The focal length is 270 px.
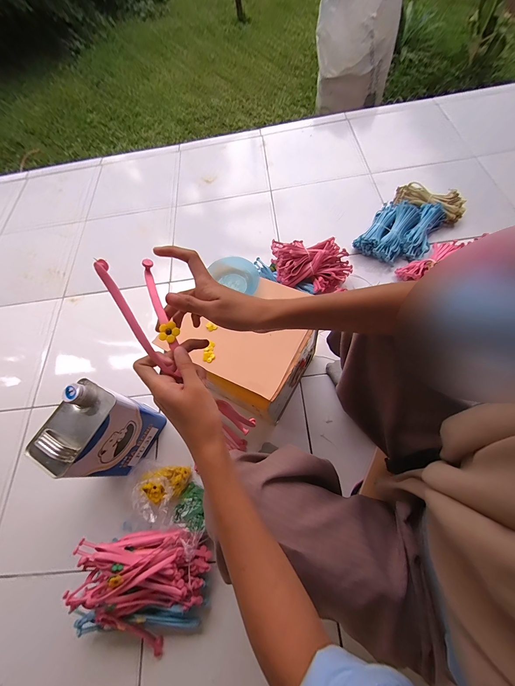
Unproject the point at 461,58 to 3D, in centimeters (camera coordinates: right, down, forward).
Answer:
(108.6, -151.7, 144.4)

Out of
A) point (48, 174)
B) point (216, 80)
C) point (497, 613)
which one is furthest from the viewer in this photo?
point (216, 80)

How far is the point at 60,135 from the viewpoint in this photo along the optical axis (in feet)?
5.789

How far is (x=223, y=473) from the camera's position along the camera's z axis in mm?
260

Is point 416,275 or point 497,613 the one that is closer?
point 497,613

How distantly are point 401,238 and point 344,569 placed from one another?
0.839 m

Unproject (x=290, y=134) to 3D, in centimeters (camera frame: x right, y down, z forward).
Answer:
(14.1, -88.9, 115.5)

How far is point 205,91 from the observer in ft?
6.017

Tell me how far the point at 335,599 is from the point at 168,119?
237.9 cm

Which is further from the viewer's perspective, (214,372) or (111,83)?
(111,83)

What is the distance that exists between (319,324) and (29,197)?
5.035ft

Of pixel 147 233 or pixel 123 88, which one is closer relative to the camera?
pixel 147 233

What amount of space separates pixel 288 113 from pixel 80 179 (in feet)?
4.253

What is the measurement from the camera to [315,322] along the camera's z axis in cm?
30.5

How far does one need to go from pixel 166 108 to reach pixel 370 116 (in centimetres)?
143.5

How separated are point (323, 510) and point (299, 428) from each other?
358mm

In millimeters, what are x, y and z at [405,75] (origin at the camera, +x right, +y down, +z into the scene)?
(816, -1482, 1500)

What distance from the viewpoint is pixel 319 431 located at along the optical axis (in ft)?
2.224

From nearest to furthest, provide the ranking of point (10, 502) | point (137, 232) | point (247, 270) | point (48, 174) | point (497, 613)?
point (497, 613) < point (247, 270) < point (10, 502) < point (137, 232) < point (48, 174)

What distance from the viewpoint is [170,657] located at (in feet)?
1.755

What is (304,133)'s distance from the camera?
1.175 meters

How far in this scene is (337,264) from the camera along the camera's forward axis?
797 mm

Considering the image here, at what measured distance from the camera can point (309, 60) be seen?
6.009 ft
